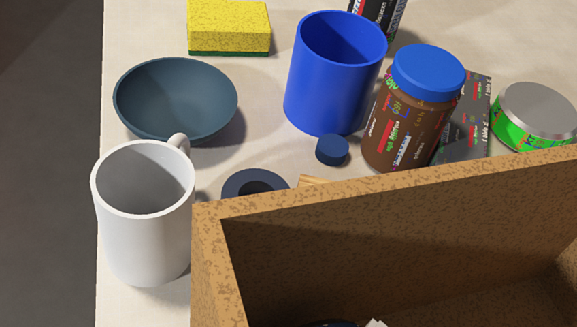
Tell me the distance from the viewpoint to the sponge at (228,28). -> Looking through the camera, the sponge at (228,28) is about 0.564 m away.
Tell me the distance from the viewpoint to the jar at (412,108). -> Looking through the camera, the jar at (412,108) is about 0.439 m away.
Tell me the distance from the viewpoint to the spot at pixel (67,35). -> Looking through the camera, the spot at pixel (67,35) is about 1.903 m away.
